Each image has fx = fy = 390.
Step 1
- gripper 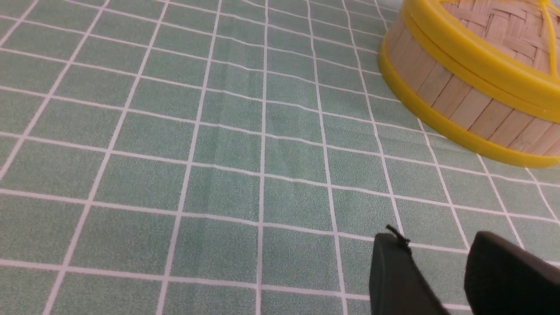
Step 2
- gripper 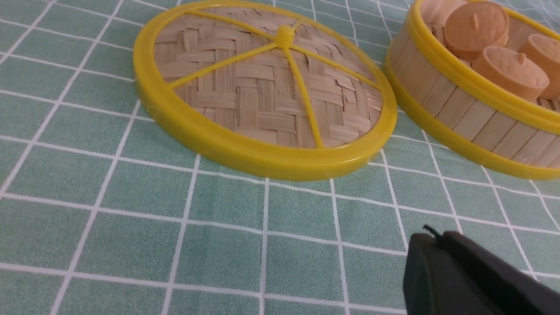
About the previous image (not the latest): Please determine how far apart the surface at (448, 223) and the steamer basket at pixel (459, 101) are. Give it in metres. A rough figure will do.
~0.11 m
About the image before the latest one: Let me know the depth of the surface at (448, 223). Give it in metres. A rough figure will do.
The surface at (448, 223) sits about 0.28 m away.
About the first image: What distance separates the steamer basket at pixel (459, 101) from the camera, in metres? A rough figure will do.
The steamer basket at pixel (459, 101) sits about 0.33 m away.
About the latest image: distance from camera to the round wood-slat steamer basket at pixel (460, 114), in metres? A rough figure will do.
Around 0.33 m.
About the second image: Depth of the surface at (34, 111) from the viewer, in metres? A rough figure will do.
I'd say 0.25 m.
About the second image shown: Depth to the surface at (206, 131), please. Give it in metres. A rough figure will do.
The depth is 0.25 m.
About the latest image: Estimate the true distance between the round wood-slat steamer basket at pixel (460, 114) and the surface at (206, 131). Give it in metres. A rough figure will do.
About 0.21 m.
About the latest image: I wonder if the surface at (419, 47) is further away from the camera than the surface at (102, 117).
Yes.
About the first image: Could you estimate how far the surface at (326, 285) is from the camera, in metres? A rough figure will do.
0.22 m from the camera.
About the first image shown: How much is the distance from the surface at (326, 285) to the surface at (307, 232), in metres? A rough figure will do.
About 0.03 m apart.
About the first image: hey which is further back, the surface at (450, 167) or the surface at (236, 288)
It's the surface at (450, 167).
